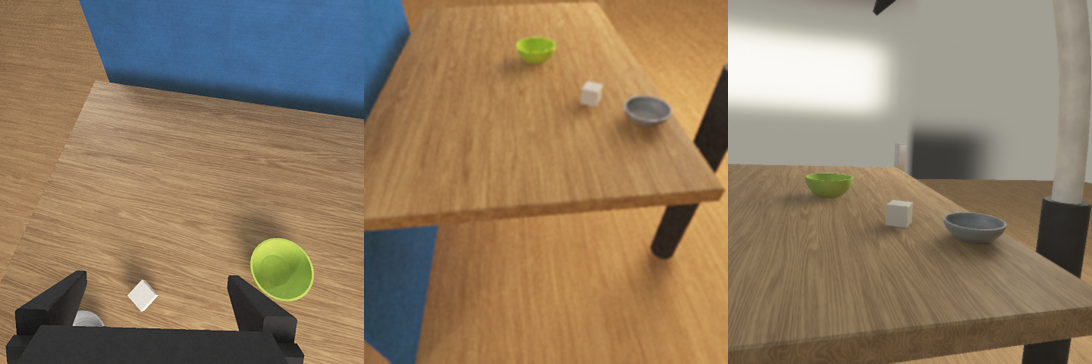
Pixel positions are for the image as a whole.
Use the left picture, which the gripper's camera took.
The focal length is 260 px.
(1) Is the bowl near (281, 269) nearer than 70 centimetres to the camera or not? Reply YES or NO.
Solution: YES.
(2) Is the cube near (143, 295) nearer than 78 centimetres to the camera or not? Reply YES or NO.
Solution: YES.
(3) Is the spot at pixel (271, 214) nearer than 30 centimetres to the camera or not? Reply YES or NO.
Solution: NO.
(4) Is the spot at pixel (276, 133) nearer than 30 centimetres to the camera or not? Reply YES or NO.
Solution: NO.
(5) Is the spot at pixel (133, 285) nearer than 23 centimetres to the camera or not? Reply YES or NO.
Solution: NO.
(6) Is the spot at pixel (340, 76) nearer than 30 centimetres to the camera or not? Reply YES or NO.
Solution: NO.
